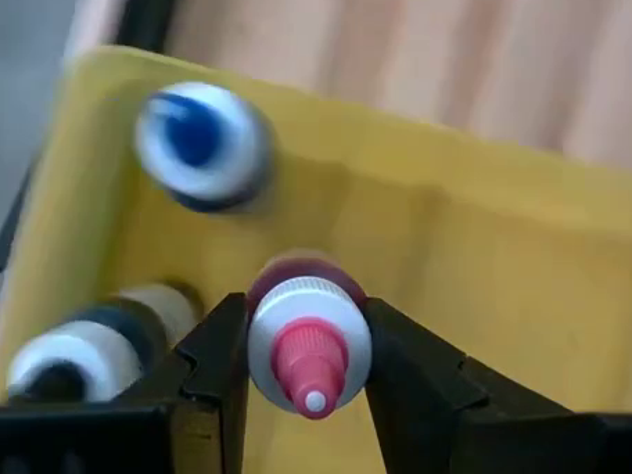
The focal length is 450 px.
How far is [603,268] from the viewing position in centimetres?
20.9

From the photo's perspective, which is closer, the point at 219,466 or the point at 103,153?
the point at 219,466

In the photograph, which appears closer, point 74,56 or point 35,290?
point 35,290

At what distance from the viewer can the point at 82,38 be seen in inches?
7.83

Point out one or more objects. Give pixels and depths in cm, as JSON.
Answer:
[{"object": "glossy yellow rectangular plastic tray", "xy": [483, 268], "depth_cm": 20.7}]

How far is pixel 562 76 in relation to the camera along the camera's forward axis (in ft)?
0.686

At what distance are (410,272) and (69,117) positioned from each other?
0.491ft

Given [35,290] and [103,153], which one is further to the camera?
[103,153]

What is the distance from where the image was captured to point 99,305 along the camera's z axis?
0.437 ft

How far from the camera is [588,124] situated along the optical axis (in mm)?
210

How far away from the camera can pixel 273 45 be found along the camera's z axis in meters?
0.203

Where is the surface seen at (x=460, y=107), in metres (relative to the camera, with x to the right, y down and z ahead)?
(0.064, -0.058, 0.207)

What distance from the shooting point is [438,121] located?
20.7cm

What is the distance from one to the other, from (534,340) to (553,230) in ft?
0.163

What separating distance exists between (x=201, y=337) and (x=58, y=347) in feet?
0.169

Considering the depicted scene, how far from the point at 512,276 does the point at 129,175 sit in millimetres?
176

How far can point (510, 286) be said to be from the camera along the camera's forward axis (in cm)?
20.8

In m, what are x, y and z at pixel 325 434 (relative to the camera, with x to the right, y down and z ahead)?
(0.004, 0.090, 0.204)
